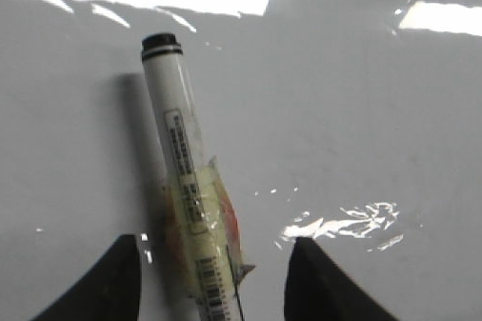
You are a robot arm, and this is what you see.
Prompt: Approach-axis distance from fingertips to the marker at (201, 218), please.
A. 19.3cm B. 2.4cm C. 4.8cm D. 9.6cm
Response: C

